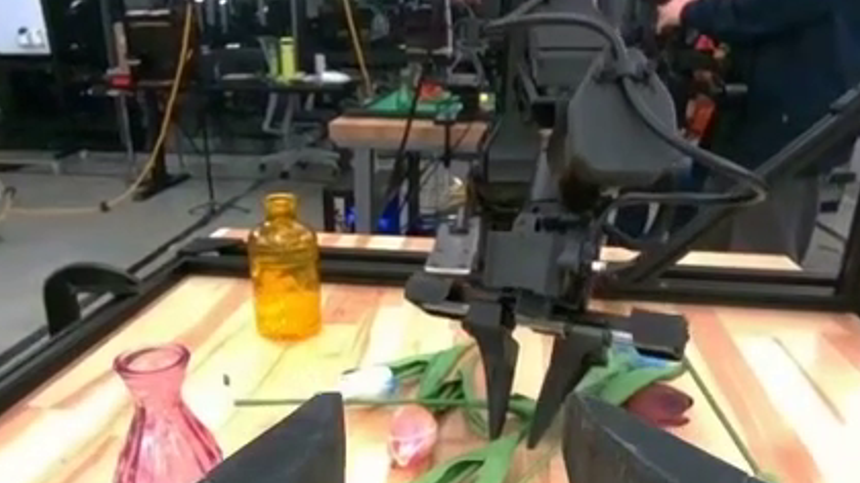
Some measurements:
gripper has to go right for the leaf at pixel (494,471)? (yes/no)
Yes
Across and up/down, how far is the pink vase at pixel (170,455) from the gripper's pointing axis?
12.8 cm to the left; 13.4 cm down
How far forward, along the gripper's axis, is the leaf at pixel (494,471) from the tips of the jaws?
24.7 cm
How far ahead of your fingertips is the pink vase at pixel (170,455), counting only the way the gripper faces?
20.4 cm
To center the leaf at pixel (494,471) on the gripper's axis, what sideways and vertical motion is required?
5.0 cm to the right; 17.2 cm down
